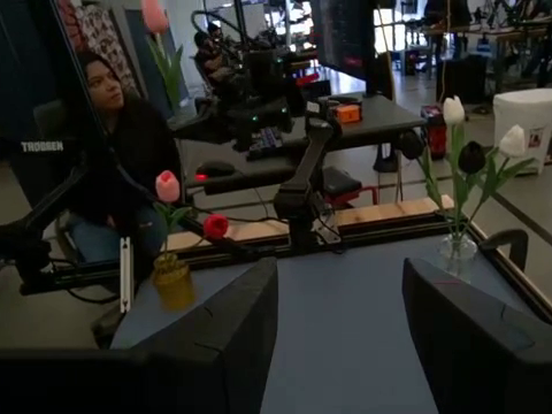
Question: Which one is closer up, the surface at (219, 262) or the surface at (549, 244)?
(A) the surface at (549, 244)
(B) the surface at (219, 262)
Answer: B

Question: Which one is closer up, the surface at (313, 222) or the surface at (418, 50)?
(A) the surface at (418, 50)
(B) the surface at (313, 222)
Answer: B

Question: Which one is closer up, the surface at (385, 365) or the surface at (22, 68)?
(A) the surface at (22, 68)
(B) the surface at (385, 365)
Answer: B

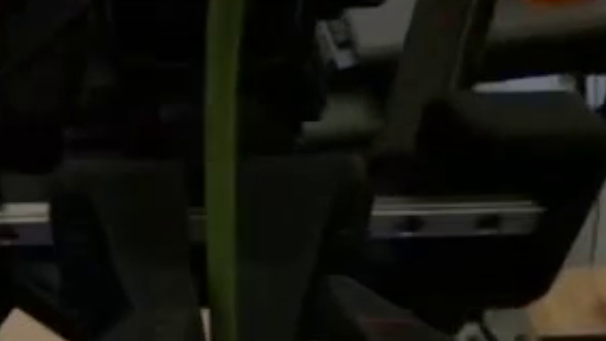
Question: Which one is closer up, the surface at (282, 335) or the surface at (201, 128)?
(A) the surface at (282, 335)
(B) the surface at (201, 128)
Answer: A

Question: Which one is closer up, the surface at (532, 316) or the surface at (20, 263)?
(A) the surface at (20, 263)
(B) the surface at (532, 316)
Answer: A

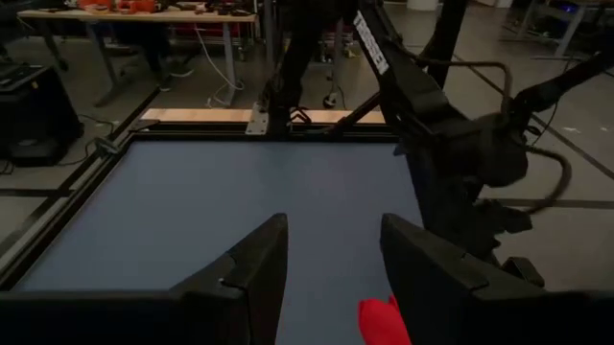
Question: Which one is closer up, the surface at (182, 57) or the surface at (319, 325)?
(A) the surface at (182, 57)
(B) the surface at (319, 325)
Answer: B

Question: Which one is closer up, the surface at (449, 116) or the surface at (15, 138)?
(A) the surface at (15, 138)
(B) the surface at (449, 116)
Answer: B

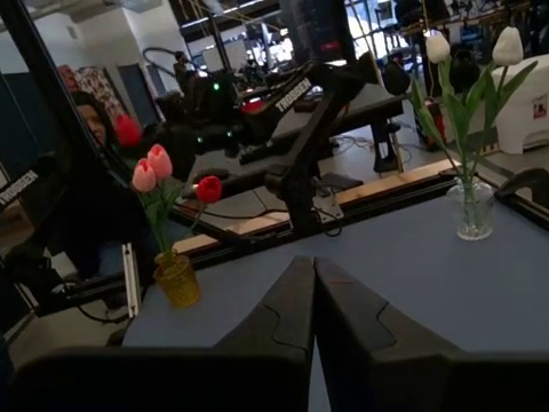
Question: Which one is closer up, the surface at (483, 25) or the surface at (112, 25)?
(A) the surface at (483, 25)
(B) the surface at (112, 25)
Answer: A

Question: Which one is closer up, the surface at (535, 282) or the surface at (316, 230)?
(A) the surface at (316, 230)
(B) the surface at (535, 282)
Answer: B

